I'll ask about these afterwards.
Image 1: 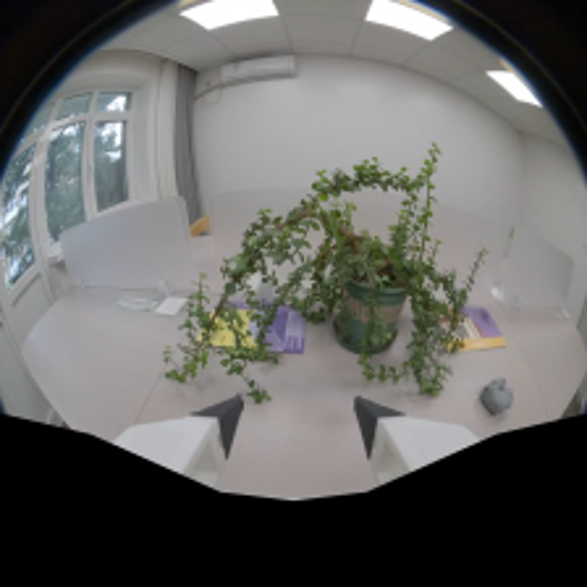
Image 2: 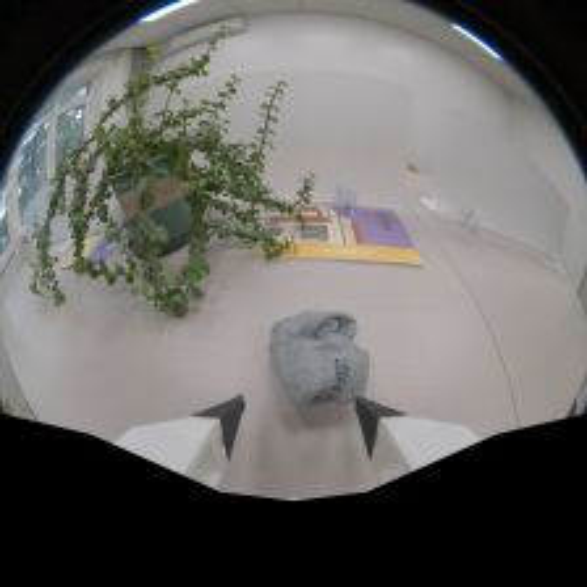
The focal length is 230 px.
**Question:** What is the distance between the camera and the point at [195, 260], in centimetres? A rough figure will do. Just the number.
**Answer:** 27

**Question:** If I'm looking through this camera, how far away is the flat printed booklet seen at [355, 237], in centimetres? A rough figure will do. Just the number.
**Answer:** 37

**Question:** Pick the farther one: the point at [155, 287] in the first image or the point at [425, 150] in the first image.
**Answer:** point at [425, 150] in the first image

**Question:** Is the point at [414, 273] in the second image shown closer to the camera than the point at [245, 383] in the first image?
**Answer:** yes

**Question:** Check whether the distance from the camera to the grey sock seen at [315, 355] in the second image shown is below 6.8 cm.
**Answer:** no

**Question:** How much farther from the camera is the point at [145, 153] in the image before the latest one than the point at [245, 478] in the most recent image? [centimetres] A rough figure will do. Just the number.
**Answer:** 124

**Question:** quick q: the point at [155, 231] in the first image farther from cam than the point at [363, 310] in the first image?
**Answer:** yes

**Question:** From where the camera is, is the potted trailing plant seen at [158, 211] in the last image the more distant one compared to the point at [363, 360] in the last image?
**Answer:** yes

